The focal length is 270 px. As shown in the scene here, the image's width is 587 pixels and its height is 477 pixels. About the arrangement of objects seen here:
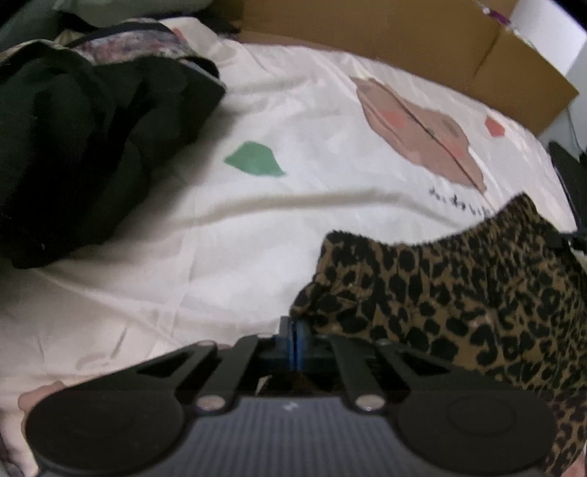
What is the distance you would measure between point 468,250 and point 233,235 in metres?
0.20

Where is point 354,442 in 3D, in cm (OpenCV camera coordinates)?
(1.2, 3.6, 4.3)

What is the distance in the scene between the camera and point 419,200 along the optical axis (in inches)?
9.32

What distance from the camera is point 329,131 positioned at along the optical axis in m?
0.26

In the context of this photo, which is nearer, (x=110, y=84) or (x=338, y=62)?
(x=110, y=84)

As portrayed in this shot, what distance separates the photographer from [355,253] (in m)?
0.17

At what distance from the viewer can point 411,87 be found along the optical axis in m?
0.35

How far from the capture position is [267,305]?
17.2 cm

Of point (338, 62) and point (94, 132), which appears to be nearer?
point (94, 132)

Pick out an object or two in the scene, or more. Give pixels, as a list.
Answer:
- leopard-print garment [458,293]

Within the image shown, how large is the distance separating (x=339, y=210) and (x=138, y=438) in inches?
8.01

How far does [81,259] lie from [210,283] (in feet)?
0.33

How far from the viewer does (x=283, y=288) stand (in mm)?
178

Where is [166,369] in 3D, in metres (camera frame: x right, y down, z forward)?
(-0.041, 0.036, 0.075)

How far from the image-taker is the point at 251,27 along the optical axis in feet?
1.37

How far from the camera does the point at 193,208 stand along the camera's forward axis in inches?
7.70

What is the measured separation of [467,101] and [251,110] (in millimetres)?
445

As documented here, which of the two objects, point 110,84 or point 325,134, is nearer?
point 110,84
